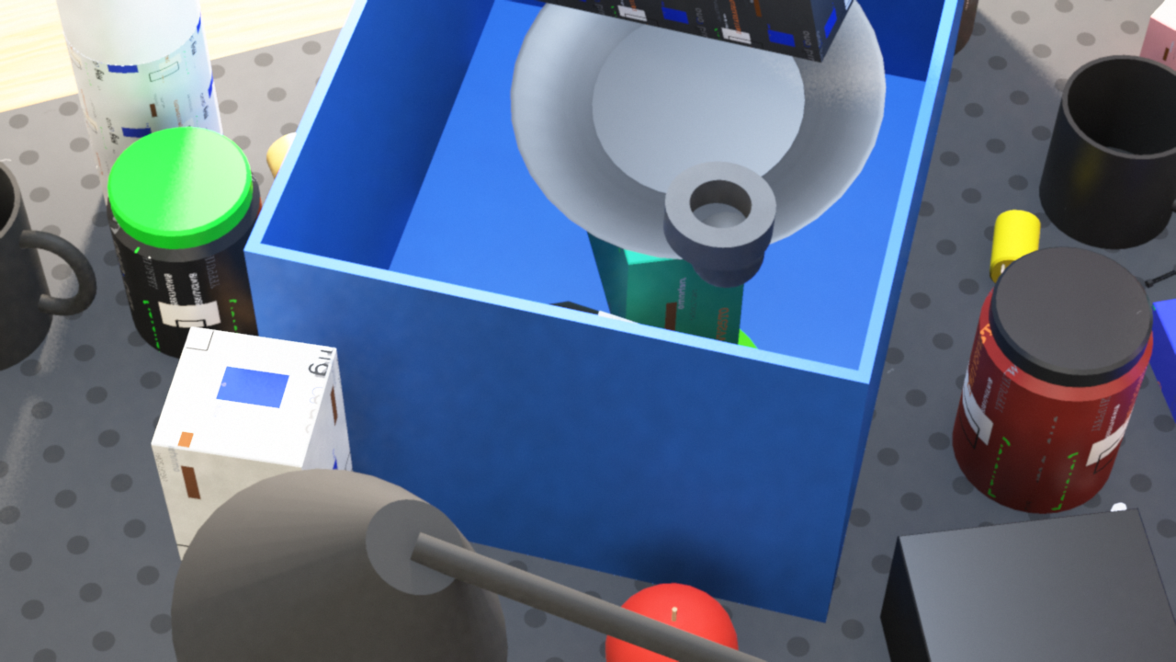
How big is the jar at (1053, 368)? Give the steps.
Physical size ≈ 15.0 cm
Endpoints: (1008, 506), (1092, 251)
Size in pixels = √((1092 − 1008)² + (506 − 251)²) = 268 px
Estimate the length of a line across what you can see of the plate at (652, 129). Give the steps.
Physical size ≈ 19.9 cm
Endpoints: (515, 131), (880, 128)
Size in pixels = √((880 − 515)² + (131 − 128)²) = 365 px
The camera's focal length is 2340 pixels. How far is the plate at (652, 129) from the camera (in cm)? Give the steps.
Distance from the camera = focal length × physical size / size in pixels = 2340 × 19.9 / 365 = 127.6 cm
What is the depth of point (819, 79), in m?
1.29
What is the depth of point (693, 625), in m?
1.17
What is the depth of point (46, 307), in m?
1.33
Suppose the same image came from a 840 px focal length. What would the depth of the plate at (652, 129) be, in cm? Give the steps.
Distance from the camera = focal length × physical size / size in pixels = 840 × 19.9 / 365 = 45.8 cm
